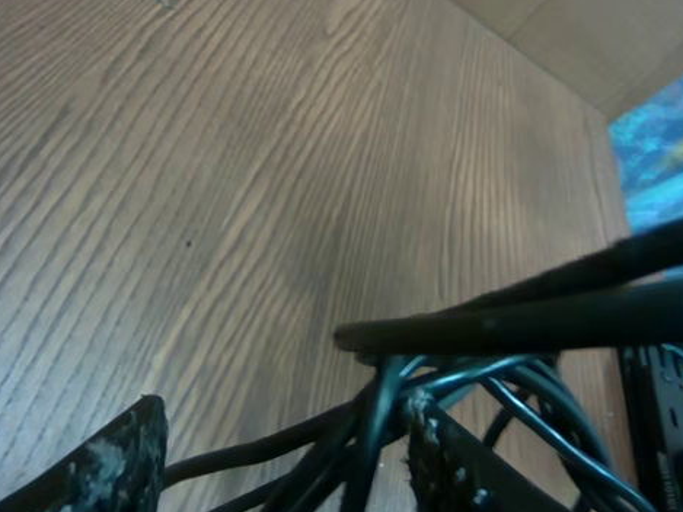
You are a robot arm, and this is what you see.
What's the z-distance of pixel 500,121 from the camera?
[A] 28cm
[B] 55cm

B

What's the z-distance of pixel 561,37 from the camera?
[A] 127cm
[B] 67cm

B

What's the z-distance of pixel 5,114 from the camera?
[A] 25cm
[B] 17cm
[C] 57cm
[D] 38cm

A

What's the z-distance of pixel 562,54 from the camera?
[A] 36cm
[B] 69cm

B

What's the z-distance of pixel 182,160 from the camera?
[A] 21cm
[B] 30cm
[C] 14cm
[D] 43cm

B

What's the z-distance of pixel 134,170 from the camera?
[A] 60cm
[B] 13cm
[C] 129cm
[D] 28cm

D

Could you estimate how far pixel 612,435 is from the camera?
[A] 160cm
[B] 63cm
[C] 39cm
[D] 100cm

C

